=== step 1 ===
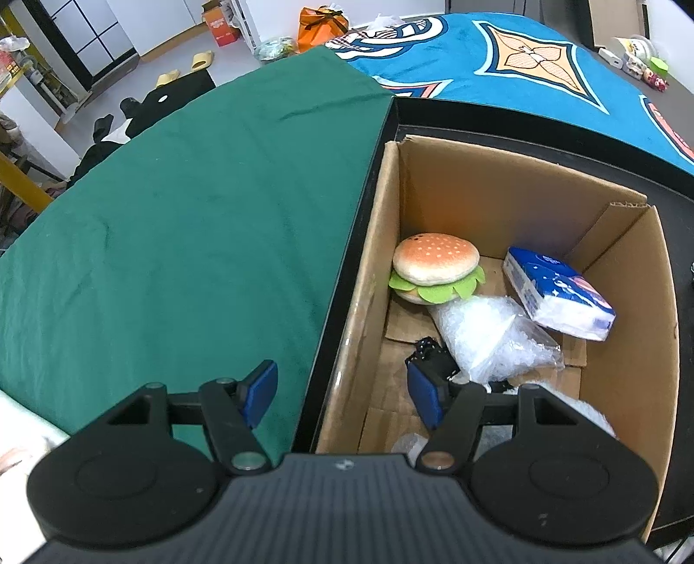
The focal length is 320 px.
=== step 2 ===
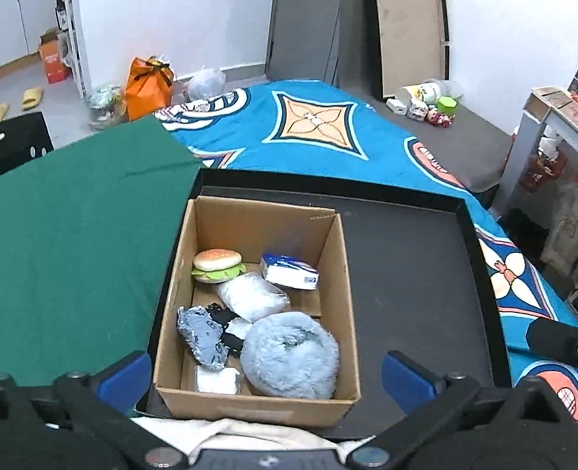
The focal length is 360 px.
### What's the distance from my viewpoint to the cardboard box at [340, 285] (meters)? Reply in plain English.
0.311m.

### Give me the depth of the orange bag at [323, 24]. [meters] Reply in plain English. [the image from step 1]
Roughly 0.873m.

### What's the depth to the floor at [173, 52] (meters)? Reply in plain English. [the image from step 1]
It's 1.516m away.

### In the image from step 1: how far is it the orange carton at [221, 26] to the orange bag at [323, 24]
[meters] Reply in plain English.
~0.864m

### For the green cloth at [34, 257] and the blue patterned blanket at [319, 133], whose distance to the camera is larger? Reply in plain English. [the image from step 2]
Looks like the blue patterned blanket.

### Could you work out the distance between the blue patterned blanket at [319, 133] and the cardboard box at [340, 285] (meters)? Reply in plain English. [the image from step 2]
~0.388m

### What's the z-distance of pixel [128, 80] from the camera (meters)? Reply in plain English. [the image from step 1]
Roughly 1.554m.

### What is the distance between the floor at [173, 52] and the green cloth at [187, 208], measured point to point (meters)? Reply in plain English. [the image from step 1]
Close to 2.183m.

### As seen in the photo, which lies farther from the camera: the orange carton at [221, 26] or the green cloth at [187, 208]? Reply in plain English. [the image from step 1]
The orange carton, by depth.

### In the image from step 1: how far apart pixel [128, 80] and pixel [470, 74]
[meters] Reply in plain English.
Roughly 2.432m in a straight line.

